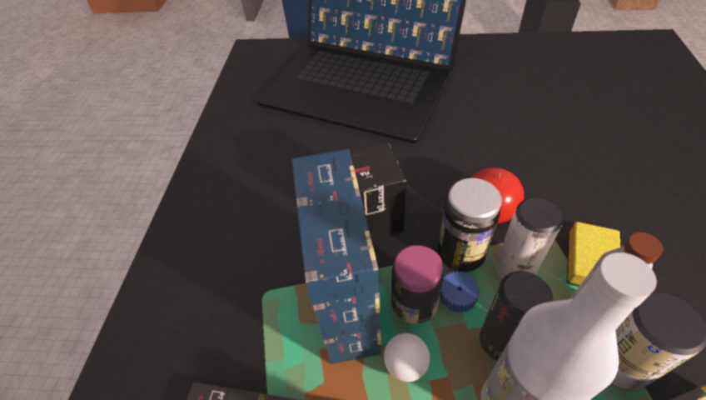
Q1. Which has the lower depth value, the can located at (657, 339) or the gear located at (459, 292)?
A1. the can

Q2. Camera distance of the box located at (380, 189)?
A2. ~56.1 cm

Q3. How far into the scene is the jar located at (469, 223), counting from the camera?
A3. ~51.4 cm

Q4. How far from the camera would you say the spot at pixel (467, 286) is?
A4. ~56.3 cm

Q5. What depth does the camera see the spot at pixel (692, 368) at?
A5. ~49.9 cm

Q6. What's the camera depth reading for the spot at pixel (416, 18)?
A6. ~87.2 cm

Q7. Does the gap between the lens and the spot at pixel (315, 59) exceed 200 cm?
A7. nope

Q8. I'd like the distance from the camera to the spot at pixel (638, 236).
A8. ~42.8 cm

